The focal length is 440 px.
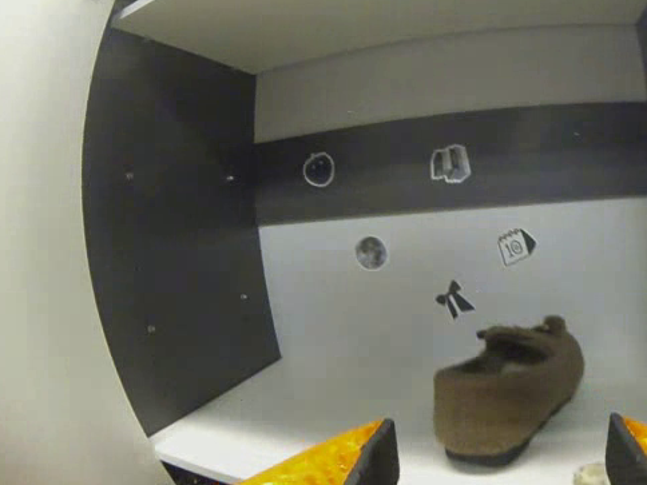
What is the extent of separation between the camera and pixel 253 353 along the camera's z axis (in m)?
0.558

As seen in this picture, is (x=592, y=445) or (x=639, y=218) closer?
(x=592, y=445)

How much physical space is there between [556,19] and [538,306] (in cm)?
37.6

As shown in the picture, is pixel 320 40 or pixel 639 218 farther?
pixel 320 40

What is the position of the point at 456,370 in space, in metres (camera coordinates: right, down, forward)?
(0.091, 0.106, 0.285)

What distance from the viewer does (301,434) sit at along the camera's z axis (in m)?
0.372

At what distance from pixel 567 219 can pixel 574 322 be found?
0.135 metres

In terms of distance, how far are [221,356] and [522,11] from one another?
21.89 inches

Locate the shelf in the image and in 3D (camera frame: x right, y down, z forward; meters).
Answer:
(507, 393), at (0.118, 0.119, 0.255)

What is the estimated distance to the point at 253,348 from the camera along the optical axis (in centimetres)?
55.8

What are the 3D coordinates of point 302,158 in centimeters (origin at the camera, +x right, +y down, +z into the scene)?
(-3.1, -12.0, 54.6)

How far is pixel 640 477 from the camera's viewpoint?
0.075m

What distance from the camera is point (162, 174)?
1.447ft

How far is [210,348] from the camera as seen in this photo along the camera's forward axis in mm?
490

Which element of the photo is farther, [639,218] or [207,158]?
[207,158]

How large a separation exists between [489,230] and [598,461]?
297 mm

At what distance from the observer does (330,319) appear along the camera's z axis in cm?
55.4

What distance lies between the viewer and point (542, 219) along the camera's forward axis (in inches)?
16.15
